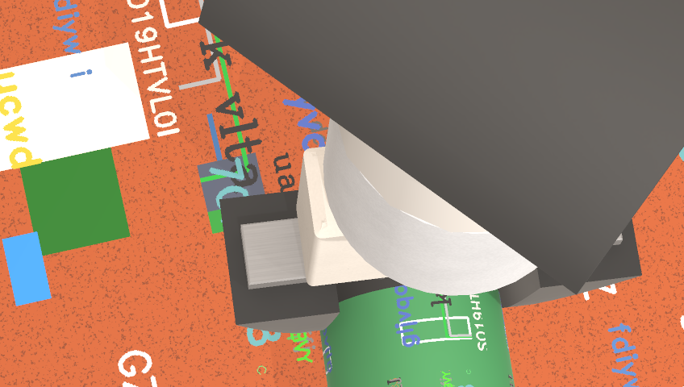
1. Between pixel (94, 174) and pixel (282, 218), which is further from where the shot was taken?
Pixel (94, 174)
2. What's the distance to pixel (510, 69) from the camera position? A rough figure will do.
Approx. 53 cm
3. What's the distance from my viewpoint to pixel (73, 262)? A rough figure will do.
Approx. 103 cm
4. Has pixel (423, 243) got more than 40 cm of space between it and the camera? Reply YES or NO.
YES
